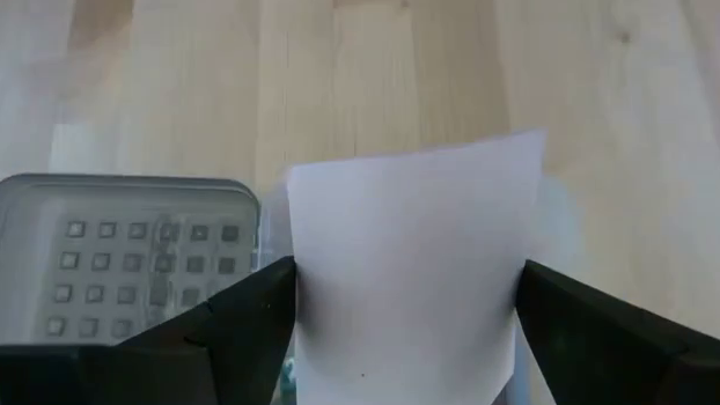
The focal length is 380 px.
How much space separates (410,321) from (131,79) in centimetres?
24.4

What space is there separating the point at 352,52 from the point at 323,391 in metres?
0.18

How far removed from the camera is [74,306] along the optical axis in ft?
0.70

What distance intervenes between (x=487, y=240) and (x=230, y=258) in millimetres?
153

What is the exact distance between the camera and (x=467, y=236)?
91mm

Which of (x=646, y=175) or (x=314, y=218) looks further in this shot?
(x=646, y=175)

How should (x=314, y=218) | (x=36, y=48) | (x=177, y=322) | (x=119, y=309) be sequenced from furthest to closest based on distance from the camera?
(x=36, y=48)
(x=119, y=309)
(x=314, y=218)
(x=177, y=322)

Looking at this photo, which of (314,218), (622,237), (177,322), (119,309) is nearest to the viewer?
(177,322)

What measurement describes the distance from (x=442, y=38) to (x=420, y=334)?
7.08 inches

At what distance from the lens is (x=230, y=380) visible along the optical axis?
0.212 feet

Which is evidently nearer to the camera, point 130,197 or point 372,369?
point 372,369

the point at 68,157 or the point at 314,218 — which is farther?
the point at 68,157

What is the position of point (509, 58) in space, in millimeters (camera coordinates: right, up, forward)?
(84, 81, 208)

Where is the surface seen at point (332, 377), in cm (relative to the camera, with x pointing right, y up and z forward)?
(-0.8, -4.8, 10.3)

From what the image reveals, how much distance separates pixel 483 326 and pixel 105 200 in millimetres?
226

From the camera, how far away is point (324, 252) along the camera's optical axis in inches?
3.78

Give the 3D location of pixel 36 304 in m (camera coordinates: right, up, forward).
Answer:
(-0.186, -0.059, 0.216)

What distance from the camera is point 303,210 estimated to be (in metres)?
0.10

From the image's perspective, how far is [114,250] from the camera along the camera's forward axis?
0.710 ft

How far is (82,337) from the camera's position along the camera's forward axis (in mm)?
207

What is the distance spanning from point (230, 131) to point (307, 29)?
78mm

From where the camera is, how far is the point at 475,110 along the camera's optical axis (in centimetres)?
20.4

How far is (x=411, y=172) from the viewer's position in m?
0.09
